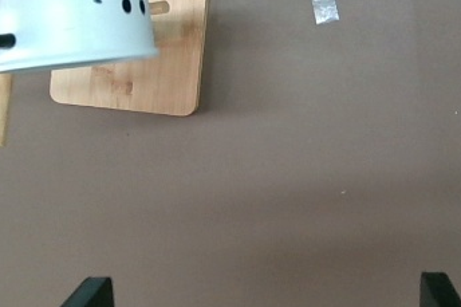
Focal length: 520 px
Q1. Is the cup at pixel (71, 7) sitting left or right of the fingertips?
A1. Hmm, left.

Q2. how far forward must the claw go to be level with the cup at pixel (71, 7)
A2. 0.118 metres from the fingertips.

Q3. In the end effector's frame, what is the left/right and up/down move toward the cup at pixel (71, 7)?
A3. It's 0.112 metres left and 0.096 metres up in the gripper's frame.

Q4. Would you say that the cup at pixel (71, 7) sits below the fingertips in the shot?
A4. No.

